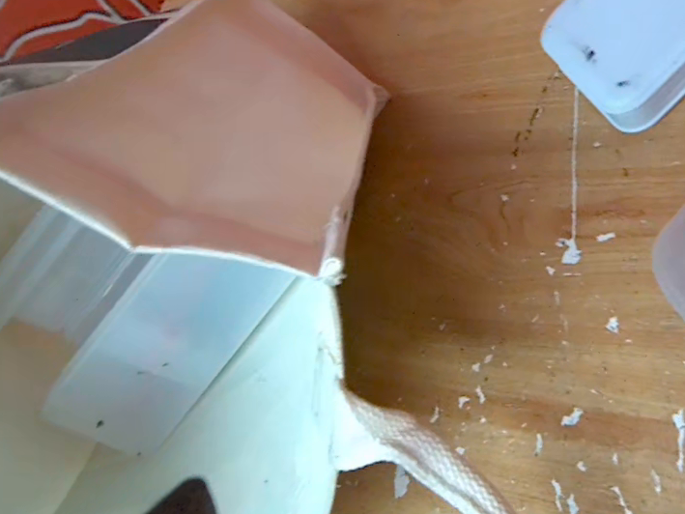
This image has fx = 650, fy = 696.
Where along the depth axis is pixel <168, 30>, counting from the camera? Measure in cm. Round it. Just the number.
35
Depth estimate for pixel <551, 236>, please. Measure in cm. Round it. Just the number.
34
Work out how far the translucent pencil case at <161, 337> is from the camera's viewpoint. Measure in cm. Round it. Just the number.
44
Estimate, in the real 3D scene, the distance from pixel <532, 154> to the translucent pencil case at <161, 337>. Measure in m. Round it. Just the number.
0.24
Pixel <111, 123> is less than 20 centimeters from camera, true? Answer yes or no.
No
